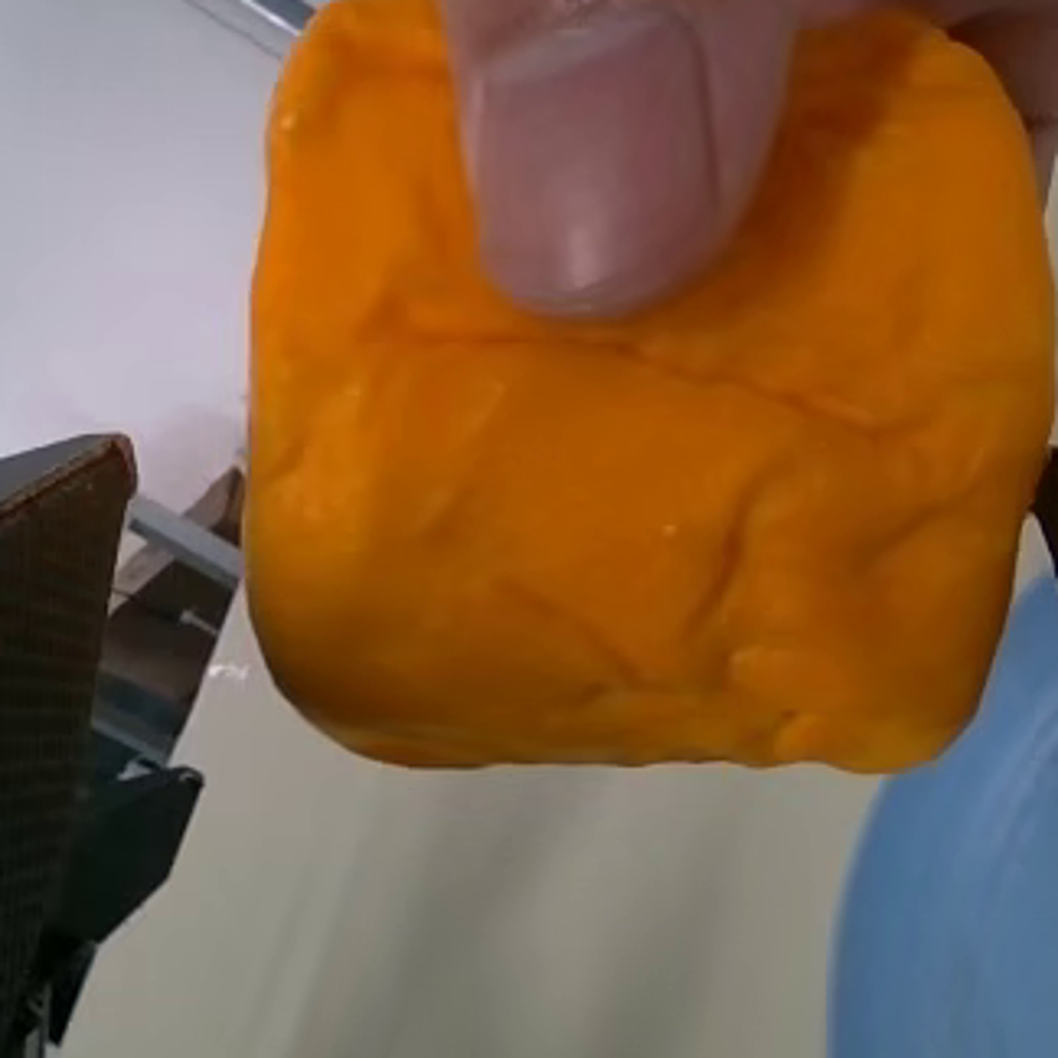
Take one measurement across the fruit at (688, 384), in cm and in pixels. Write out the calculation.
Actual size: about 5.7 cm
Edges: (252, 365), (1052, 401)
Size in pixels = sqrt((1052 - 252)^2 + (401 - 365)^2) = 801 px
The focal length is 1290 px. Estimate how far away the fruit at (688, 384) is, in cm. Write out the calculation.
Distance from the camera = focal length * actual size / size in pixels = 1290 * 5.7 / 801 = 9.2 cm
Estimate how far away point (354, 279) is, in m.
0.087
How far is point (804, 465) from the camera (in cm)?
9.1
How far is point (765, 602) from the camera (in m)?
0.092
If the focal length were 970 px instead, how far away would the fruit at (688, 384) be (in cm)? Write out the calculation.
Distance from the camera = focal length * actual size / size in pixels = 970 * 5.7 / 801 = 6.9 cm
